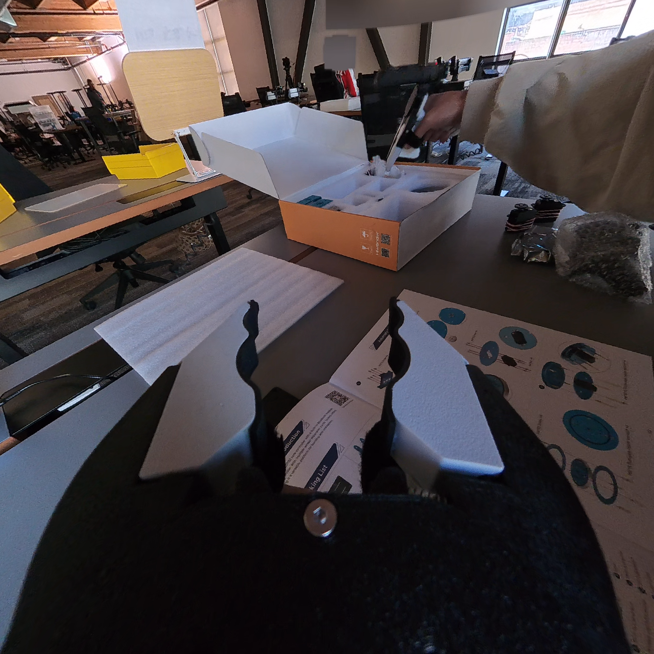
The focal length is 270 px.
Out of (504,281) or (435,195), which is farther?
(435,195)

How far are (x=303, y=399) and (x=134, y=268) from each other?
2.13 metres

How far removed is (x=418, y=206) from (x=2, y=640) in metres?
0.73

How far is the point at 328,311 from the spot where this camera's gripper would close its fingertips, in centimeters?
26.7

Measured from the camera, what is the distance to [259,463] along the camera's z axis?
22.9 centimetres

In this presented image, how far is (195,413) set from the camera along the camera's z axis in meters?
0.07

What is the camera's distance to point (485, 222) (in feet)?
1.91

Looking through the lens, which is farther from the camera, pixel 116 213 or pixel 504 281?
pixel 116 213

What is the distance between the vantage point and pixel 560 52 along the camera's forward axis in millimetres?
4128

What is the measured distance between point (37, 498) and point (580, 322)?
624 millimetres

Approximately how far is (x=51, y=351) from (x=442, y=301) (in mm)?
601

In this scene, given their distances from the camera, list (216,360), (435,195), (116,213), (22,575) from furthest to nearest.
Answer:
(116,213)
(435,195)
(22,575)
(216,360)

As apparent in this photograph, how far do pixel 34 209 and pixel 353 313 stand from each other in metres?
1.41

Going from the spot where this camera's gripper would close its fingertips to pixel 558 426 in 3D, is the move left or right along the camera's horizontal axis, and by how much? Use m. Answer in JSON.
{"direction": "right", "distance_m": 0.215}

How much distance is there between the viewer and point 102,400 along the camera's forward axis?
340mm

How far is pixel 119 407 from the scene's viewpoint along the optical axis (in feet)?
1.08

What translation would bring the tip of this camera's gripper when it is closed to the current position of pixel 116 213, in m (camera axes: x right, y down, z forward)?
(-0.701, -0.364, 0.762)

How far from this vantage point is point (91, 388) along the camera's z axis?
35.7 cm

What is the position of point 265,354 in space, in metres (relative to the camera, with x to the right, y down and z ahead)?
(-0.082, 0.036, 0.367)

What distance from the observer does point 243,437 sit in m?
0.07

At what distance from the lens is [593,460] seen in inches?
9.11

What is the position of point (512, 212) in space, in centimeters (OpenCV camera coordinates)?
(34.9, -21.4, 51.5)

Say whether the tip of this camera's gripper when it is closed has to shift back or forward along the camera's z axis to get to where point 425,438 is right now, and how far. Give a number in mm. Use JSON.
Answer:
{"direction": "back", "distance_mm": 85}

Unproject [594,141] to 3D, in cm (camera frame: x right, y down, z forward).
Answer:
(32.3, -22.4, 33.1)

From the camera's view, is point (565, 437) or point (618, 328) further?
point (618, 328)

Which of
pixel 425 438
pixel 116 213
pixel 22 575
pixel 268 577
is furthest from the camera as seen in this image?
pixel 116 213

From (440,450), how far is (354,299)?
1.235 feet
